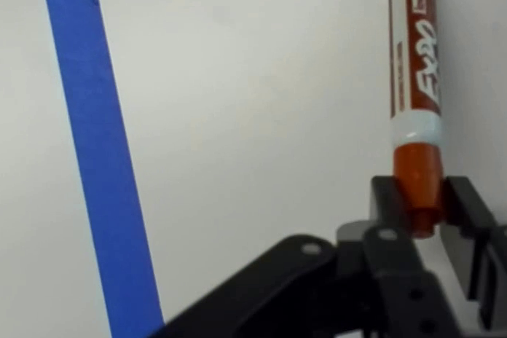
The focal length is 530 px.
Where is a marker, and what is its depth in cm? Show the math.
Position in the image: (413, 79)
Opposite edges: (390, 84), (439, 82)
Span in the image = √((439 - 390)² + (84 - 82)²) = 49 px
Actual span ≈ 1.7 cm
Distance from the camera = focal length × actual span / span in the image = 530 × 1.7 / 49 = 18.4 cm
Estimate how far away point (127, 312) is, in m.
0.228
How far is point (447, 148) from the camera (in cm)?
21.8
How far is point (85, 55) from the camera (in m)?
0.234
